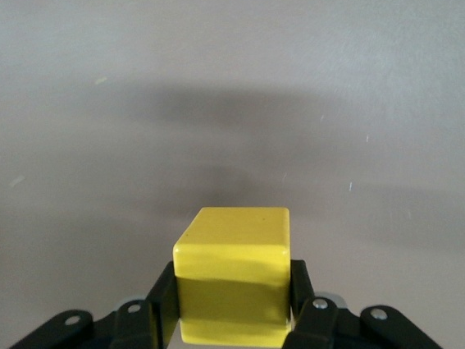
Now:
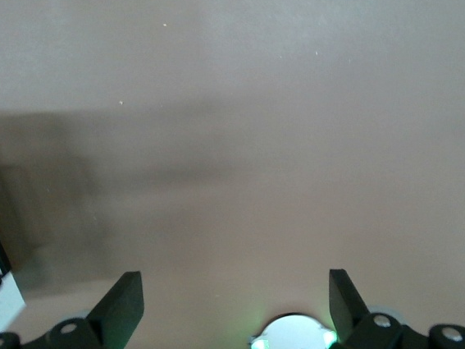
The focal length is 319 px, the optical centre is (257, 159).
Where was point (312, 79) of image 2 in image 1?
[323, 234]
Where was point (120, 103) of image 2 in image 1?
[5, 186]
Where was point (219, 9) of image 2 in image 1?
[180, 78]
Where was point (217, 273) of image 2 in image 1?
out of view
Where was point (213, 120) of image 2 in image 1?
[141, 252]
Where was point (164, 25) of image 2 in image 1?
[87, 84]
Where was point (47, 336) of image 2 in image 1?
on the gripper
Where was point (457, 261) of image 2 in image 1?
out of view
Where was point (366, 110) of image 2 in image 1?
[411, 310]
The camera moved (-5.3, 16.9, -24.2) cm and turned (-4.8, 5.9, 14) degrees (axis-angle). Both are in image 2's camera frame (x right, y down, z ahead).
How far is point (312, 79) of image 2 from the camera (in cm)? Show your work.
In image 1: (323, 234)
Lens distortion: small
Without the rotation = (323, 234) rotated by (4.8, -5.9, -14) degrees = (301, 192)
Shift in y = 192 - 79 = 113 px
Pixels from centre = 192 - 159 = 33 px
Depth = (focal length · move down - pixels from centre · move ahead) / shift = (319 · 16.9 - 33 · (-24.2)) / 113 = (5391.1 - (-798.6)) / 113 = 6189.7 / 113 = 54.8 cm
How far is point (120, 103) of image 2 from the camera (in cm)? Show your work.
In image 1: (5, 186)
Lens distortion: small
Without the rotation = (5, 186) rotated by (4.8, -5.9, -14) degrees = (-37, 230)
Shift in x = -37 - 120 = -157 px
Pixels from centre = -37 - 257 = -294 px
Depth = (focal length · move right - pixels from centre · move ahead) / shift = (319 · (-5.3) - (-294) · (-24.2)) / (-157) = (-1690.7 - 7114.8) / (-157) = -8805.5 / (-157) = 56.1 cm
